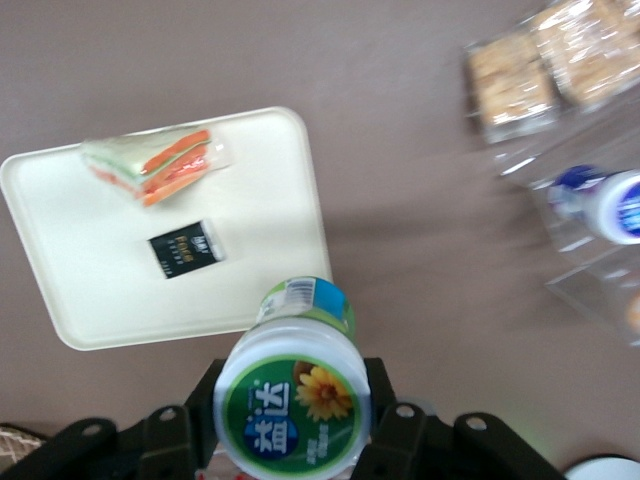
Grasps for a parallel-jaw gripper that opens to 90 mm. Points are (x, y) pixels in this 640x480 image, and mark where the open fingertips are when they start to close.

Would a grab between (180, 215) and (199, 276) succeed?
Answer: Yes

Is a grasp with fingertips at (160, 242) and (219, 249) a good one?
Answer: No

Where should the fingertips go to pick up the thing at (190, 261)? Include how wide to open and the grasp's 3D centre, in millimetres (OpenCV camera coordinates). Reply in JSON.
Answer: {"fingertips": [[178, 218], [202, 273]], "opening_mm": 75, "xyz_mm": [-167, 7, 478]}

